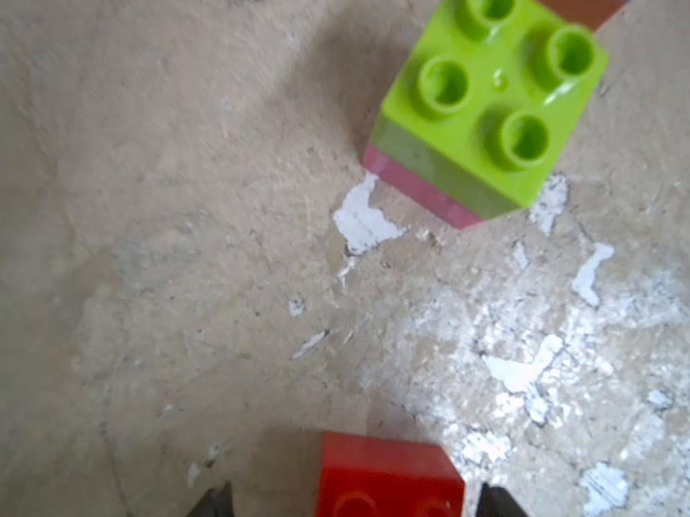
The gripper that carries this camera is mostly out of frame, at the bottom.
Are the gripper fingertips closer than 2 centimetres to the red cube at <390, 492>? yes
